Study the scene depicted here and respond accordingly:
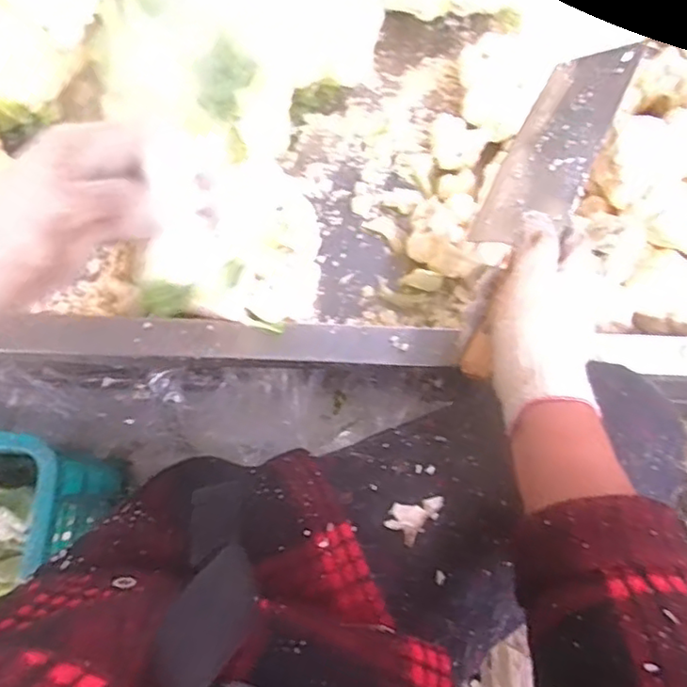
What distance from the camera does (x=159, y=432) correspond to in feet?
2.198

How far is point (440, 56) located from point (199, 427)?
48.4cm

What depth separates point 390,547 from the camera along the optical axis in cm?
38.4

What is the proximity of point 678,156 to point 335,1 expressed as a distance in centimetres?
35.2

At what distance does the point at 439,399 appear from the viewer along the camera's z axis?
666 millimetres

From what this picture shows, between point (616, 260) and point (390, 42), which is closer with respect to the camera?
point (616, 260)

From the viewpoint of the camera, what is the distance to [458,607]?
39.1 cm

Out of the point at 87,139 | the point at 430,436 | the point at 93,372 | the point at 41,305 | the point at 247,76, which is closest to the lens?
the point at 87,139

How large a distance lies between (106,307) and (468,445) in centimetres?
32.7

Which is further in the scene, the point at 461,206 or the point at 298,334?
the point at 461,206

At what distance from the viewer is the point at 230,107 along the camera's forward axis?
0.473 m

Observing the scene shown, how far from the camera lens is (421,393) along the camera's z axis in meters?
0.675

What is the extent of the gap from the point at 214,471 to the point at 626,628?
0.260 m

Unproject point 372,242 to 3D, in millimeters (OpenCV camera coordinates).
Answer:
(28, -97, 584)

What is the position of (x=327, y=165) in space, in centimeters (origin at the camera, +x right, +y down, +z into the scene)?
(-1.7, -17.9, 61.2)

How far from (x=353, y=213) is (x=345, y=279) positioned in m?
0.073

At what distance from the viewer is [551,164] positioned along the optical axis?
47.5cm

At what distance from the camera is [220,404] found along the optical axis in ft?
2.196

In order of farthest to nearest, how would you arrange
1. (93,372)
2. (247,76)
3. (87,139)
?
1. (93,372)
2. (247,76)
3. (87,139)

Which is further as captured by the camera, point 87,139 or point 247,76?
point 247,76

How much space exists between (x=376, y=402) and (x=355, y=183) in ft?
0.772

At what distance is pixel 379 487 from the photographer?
0.406m

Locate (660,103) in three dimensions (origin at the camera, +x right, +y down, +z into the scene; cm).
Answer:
(30.9, -23.4, 59.4)
